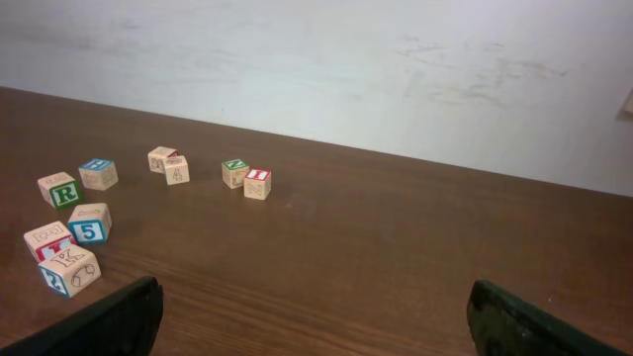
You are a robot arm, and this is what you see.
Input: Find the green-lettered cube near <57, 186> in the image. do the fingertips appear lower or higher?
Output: The fingertips are lower in the image.
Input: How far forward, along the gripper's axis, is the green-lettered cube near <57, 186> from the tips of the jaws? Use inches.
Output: Around 10.5 in forward.
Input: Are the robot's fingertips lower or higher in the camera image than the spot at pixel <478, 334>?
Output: In the camera image, the robot's fingertips appear higher than the spot at pixel <478, 334>.
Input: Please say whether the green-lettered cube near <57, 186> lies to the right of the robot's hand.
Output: no
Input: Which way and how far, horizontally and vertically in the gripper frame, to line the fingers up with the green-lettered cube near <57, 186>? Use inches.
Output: The gripper should go 12.1 in left and 3.8 in down.
